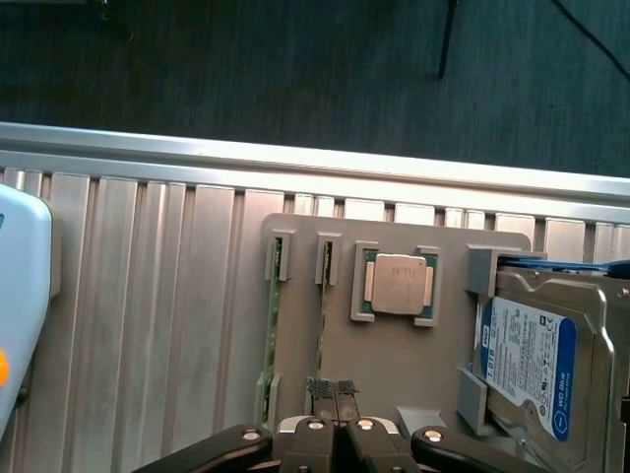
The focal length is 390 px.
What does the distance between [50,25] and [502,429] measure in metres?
1.530

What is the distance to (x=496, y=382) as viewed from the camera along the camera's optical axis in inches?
9.82

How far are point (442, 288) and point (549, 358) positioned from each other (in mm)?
106

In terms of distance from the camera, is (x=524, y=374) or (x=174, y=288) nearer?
(x=524, y=374)

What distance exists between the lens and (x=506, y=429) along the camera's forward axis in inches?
9.18

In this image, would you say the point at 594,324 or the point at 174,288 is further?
the point at 174,288

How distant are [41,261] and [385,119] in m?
1.048

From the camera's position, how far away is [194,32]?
1.170m

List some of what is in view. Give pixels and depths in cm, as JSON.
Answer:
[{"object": "table", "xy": [148, 326], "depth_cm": 30.9}, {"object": "ram", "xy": [324, 320], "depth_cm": 29.3}, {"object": "grey holder", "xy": [394, 364], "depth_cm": 29.8}]

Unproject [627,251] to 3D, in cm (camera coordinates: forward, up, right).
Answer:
(30.6, -0.9, 25.0)

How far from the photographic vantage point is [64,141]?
0.313 meters

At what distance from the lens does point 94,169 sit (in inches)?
12.28

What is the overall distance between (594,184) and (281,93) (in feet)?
3.280

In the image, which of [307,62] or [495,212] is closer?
[495,212]

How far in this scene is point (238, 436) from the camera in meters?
0.086

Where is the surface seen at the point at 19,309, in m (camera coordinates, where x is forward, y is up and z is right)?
(0.270, -0.049, -0.208)

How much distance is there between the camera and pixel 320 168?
31.0 centimetres

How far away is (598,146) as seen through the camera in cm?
116.0
